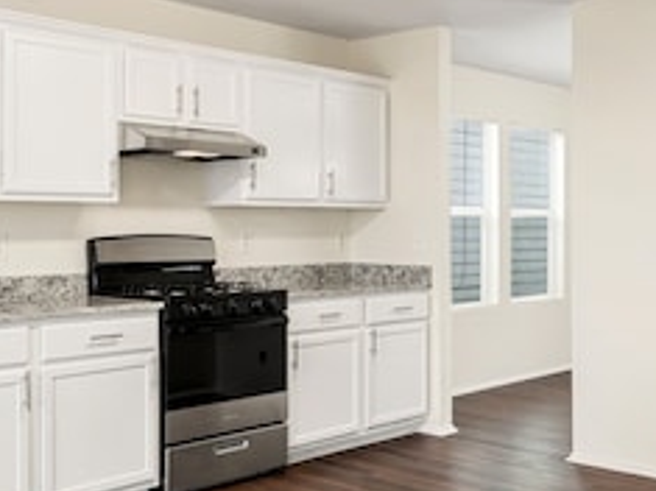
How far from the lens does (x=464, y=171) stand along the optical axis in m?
7.11

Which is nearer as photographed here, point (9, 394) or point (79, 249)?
point (9, 394)

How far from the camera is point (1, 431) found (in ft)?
11.8

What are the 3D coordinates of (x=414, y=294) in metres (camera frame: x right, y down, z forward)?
(0.51, 0.29, 5.43)

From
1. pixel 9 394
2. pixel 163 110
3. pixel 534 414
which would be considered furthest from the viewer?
pixel 534 414

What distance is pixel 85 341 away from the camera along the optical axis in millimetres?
3892

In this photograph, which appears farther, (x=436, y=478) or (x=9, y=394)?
(x=436, y=478)

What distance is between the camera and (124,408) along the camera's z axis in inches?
159

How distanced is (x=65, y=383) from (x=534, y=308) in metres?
4.69

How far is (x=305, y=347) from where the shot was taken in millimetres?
4859

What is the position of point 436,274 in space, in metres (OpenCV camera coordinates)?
(0.66, 0.18, 5.55)

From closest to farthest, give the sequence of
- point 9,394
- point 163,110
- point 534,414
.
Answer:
1. point 9,394
2. point 163,110
3. point 534,414

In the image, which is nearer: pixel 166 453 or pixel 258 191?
pixel 166 453

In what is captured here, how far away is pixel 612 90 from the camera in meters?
4.74

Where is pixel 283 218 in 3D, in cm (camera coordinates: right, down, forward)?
(-27, -16, 555)

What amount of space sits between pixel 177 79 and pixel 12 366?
5.44 ft

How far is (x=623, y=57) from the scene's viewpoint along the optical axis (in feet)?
15.4

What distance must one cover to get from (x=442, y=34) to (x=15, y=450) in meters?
3.41

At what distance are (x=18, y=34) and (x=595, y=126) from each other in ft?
9.49

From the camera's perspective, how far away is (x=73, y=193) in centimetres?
414

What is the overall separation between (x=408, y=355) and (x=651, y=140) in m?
1.84

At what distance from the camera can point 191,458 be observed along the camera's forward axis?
4246 mm

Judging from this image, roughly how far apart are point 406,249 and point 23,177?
8.24 ft
